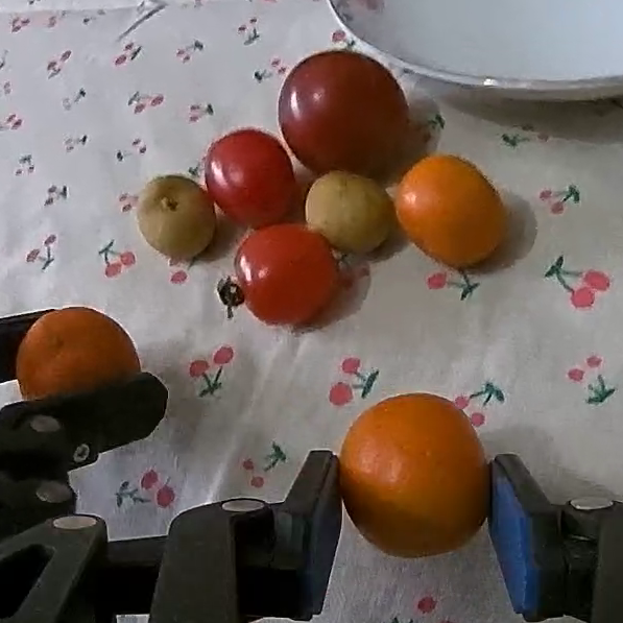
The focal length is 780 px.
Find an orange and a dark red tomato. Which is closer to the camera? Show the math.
Orange: at (410, 460), depth ≈ 13.3 cm
Dark red tomato: at (247, 168), depth ≈ 24.1 cm
Depths: 13.3 < 24.1
Closer to the camera: orange
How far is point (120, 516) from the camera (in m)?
0.200
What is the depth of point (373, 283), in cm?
23.0
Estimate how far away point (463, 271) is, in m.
0.225
